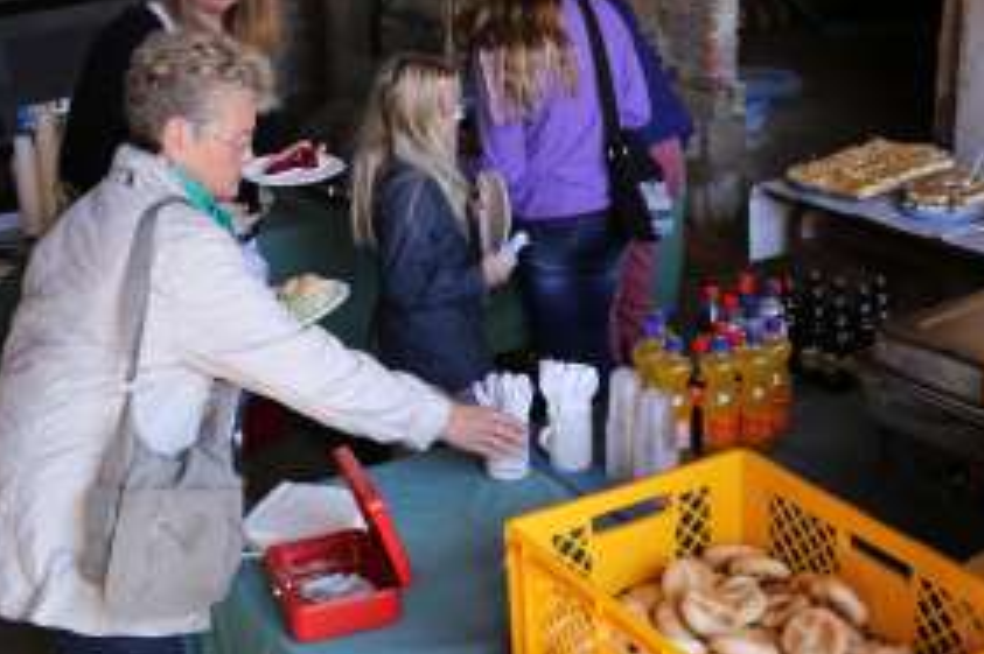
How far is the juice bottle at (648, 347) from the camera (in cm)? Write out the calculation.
Opposite edges: (658, 312), (639, 378)
Actual span: about 14.1 cm
Span in the image = sqrt((658 - 639)^2 + (378 - 312)^2) = 69 px
Focal length: about 1590 px
Distance from the camera = focal length * actual span / span in the image = 1590 * 14.1 / 69 = 324.9 cm
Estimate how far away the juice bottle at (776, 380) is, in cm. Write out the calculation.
Opposite edges: (770, 322), (777, 438)
Actual span: about 24.5 cm
Span in the image = sqrt((777 - 770)^2 + (438 - 322)^2) = 116 px
Distance from the camera = focal length * actual span / span in the image = 1590 * 24.5 / 116 = 335.8 cm
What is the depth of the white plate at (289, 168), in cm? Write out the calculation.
Opposite edges: (244, 175), (343, 160)
Actual span: about 33.1 cm
Span in the image = sqrt((343 - 244)^2 + (175 - 160)^2) = 100 px
Distance from the camera = focal length * actual span / span in the image = 1590 * 33.1 / 100 = 526.3 cm
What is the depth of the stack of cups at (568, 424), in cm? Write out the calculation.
Opposite edges: (566, 362), (566, 474)
Actual span: about 22.4 cm
Span in the image = 474 - 362 = 112 px
Distance from the camera = focal length * actual span / span in the image = 1590 * 22.4 / 112 = 318.0 cm
